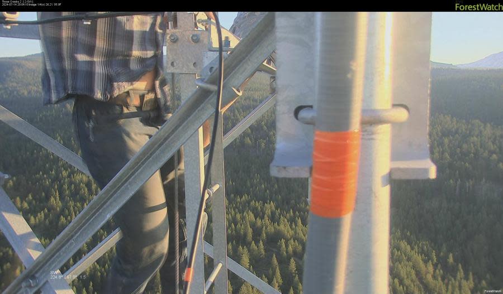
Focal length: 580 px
Distance of the belt from the lens? (Unit: meters) Roughly is fine. Digits only. 2.1
What's the camera's distance to the plaid shirt seen at (101,56)? (Unit: meters) Roughly is fine. Digits only. 2.0
